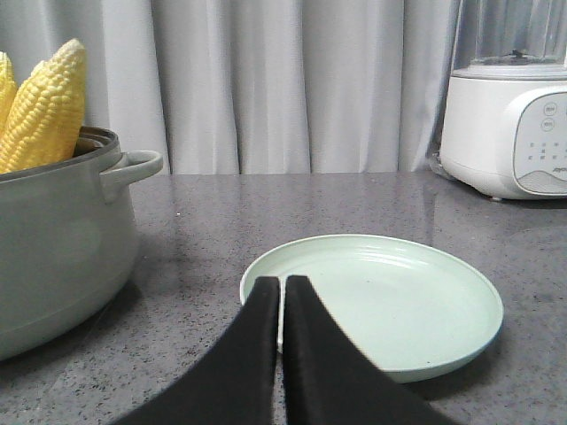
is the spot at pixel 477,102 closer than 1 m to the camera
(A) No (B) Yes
B
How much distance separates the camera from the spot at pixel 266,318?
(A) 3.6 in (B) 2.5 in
A
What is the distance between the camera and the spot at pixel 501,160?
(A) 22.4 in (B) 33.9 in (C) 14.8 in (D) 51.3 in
A
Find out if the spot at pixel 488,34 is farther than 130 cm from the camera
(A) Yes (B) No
B
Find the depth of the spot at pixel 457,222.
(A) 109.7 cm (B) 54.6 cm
B
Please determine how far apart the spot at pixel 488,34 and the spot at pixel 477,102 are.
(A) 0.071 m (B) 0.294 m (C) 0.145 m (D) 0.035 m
C
